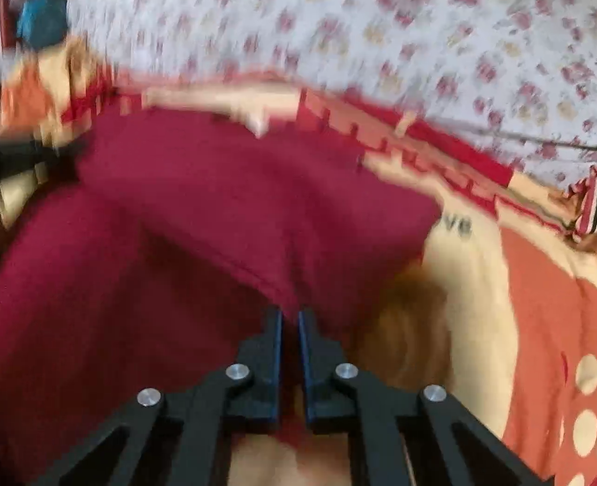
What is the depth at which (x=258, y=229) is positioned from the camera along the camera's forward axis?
0.167 metres

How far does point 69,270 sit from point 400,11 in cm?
42.7

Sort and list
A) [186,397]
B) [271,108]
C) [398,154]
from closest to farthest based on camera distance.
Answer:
[186,397] → [398,154] → [271,108]

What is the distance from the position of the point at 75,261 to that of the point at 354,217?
206mm

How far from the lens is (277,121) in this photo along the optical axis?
308 mm

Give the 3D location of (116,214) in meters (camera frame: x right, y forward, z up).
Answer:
(-0.148, 0.198, 0.023)

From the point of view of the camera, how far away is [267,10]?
0.290 metres

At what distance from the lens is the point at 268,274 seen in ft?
0.486

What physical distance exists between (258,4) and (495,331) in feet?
1.479

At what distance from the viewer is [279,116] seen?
12.51 inches

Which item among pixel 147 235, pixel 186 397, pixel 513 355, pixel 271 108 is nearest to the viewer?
pixel 186 397

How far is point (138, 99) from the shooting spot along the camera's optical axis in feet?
1.219

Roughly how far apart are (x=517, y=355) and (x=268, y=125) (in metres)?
0.313

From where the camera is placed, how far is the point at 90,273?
0.541ft

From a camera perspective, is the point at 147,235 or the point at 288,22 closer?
the point at 147,235

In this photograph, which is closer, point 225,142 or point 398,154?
point 225,142

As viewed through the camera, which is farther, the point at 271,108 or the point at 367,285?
the point at 271,108

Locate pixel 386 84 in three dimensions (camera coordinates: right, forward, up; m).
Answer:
(0.104, 0.284, 0.183)

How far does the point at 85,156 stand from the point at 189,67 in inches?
9.14

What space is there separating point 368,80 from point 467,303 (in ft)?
0.862

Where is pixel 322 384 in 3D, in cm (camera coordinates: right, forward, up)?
(0.7, 7.3, -4.0)

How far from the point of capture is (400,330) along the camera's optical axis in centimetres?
15.8

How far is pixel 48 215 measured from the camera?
19.8 centimetres
